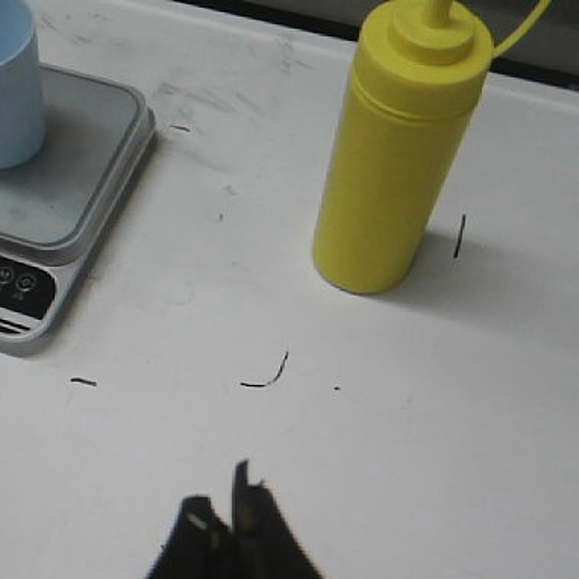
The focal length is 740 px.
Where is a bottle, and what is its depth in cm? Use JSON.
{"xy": [423, 53], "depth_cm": 32.7}
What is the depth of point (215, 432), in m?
0.421
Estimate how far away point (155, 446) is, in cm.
41.6
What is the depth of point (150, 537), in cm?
39.0
